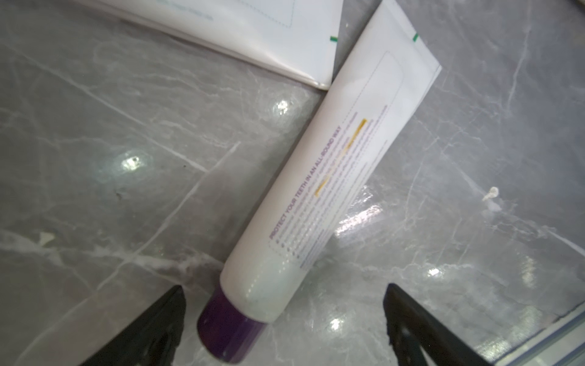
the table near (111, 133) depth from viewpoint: 8.8 centimeters
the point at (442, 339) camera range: 6.3 centimeters
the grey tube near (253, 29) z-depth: 8.2 centimeters
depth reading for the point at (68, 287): 9.0 centimeters
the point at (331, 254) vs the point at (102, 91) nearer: The point at (102, 91)
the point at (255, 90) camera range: 9.9 centimeters
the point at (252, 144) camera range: 10.1 centimeters
